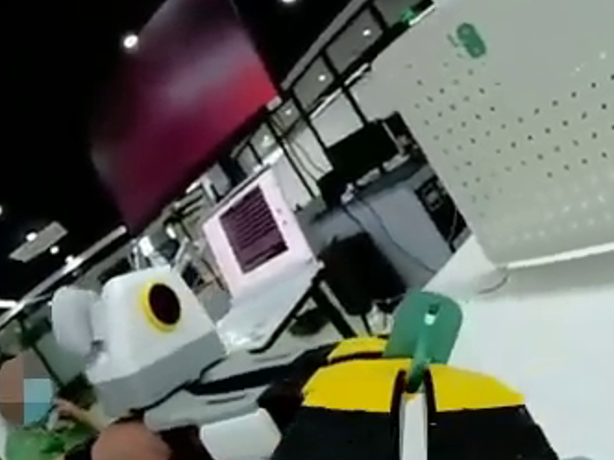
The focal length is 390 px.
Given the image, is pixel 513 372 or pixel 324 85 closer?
pixel 513 372

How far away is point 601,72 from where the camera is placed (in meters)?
0.281

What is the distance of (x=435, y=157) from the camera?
0.526m

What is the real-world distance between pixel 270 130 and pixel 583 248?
19.924 feet

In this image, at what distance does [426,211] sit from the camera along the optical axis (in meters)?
2.273

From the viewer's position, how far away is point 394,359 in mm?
129

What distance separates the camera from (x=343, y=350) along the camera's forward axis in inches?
7.07

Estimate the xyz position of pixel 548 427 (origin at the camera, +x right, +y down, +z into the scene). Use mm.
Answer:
(184, 174, 250)

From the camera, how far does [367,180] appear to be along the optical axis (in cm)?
308.7

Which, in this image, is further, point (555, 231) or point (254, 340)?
point (254, 340)

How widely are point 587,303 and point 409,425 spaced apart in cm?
23.7

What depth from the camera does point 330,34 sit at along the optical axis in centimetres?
429.0

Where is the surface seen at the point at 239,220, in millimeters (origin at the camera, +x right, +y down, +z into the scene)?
(-163, -19, 929)

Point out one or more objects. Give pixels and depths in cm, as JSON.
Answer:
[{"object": "green peg", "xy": [468, 43], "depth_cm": 38.3}, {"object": "lit monitor", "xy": [256, 233], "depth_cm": 90.2}]

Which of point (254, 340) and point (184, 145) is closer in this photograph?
point (254, 340)

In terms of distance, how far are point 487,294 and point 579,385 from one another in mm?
258

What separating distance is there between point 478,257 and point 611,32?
0.458m

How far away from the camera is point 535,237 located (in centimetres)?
46.3
